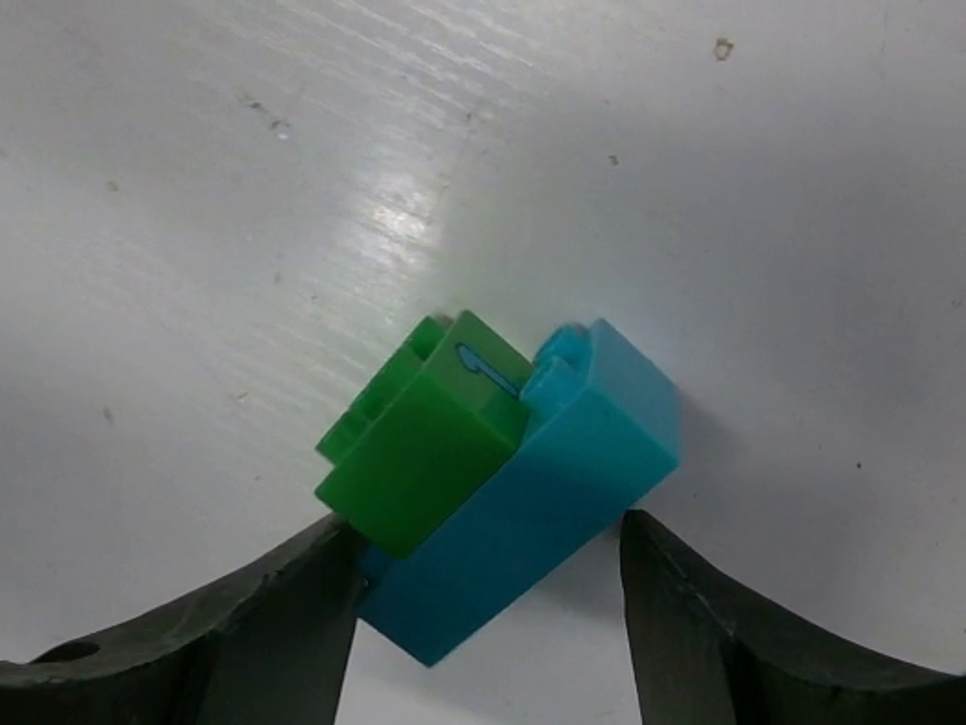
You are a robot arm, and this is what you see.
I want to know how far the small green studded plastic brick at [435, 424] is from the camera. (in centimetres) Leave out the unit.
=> 11.2
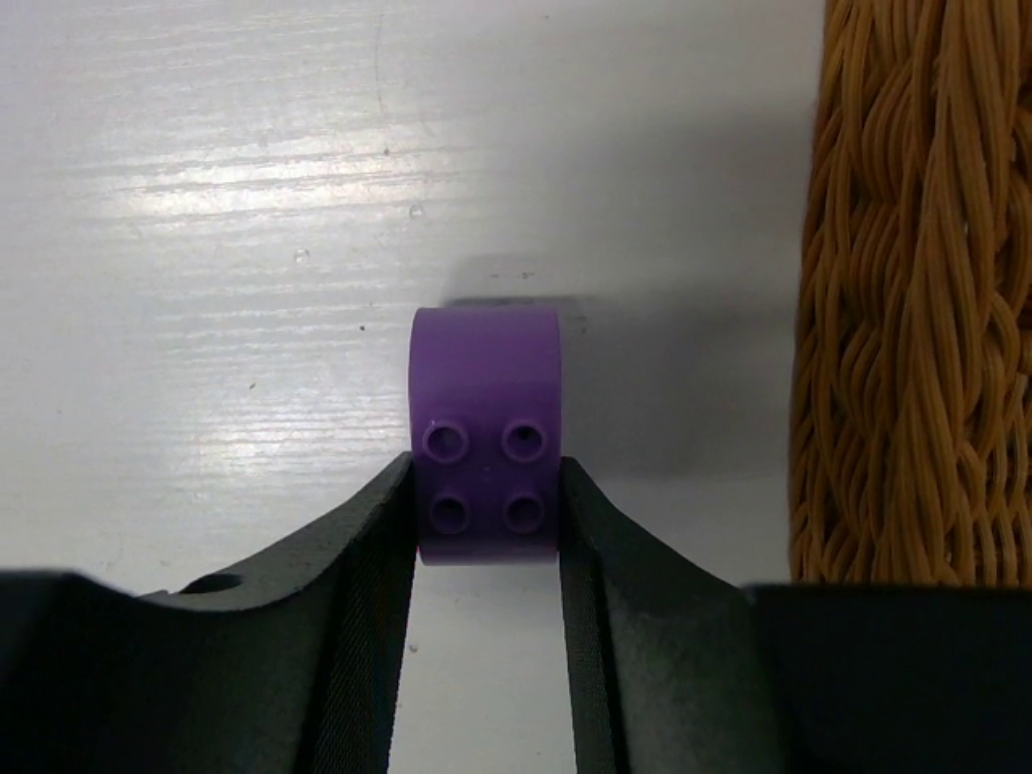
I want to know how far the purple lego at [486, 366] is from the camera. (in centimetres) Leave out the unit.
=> 13.0
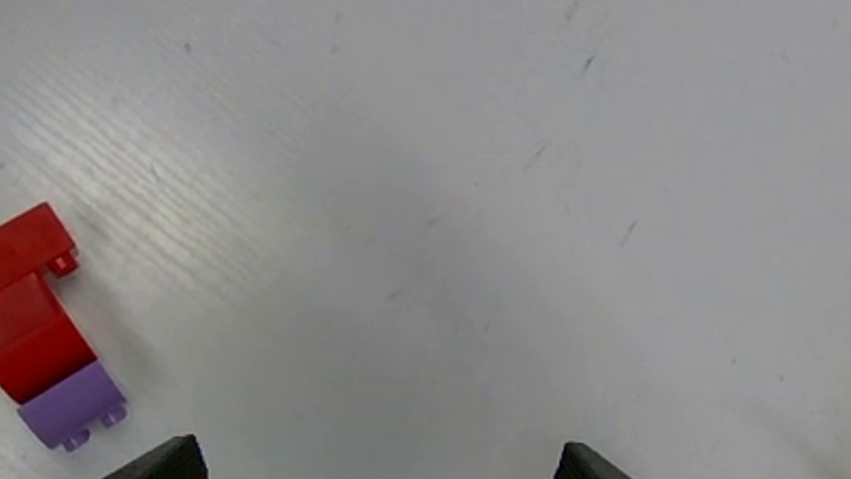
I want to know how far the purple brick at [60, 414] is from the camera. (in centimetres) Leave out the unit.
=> 28.9
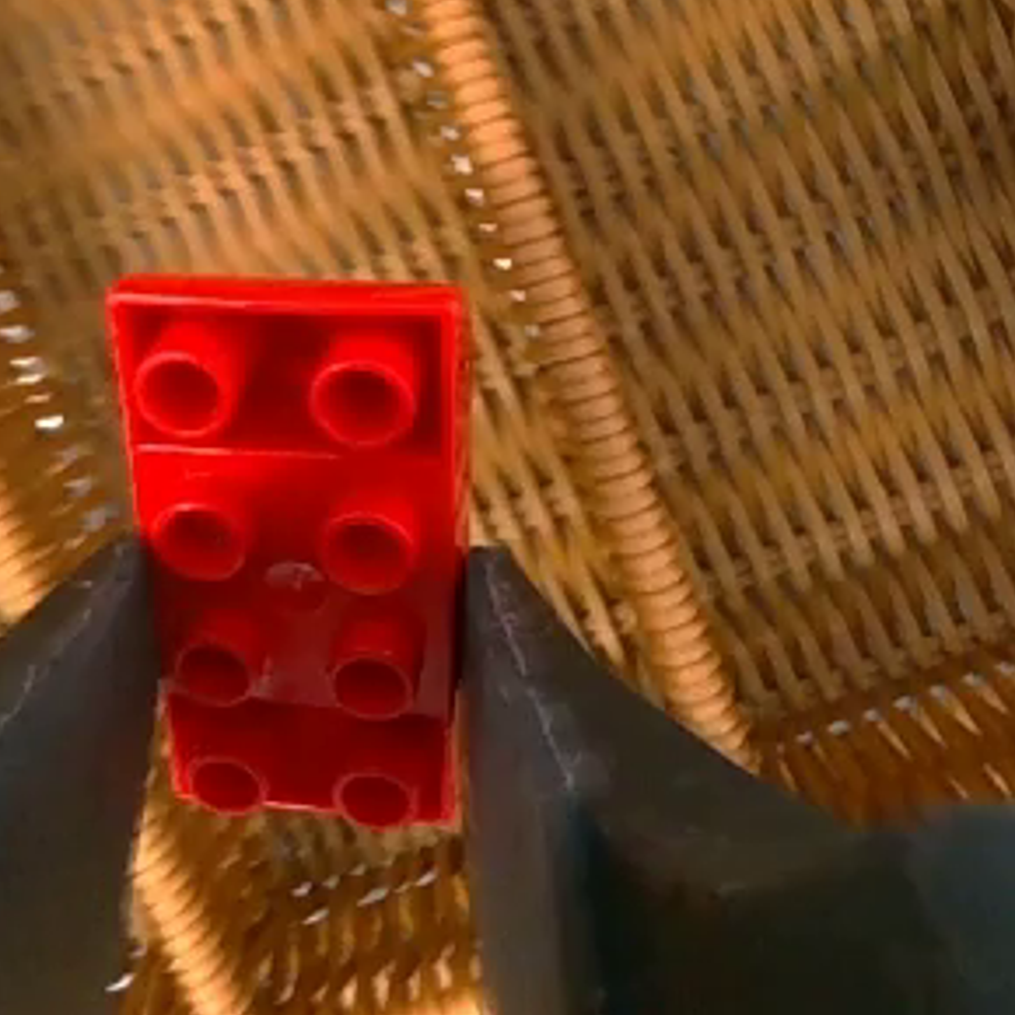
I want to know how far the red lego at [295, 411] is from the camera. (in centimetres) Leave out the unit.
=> 13.3
